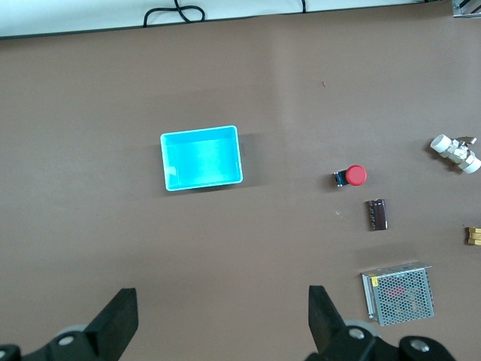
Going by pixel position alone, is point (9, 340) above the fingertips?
no
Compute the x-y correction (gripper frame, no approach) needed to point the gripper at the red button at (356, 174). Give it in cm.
22.0 cm right, 4.6 cm up
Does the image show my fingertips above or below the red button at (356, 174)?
below
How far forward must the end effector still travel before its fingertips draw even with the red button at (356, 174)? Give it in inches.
roughly 14.9 in
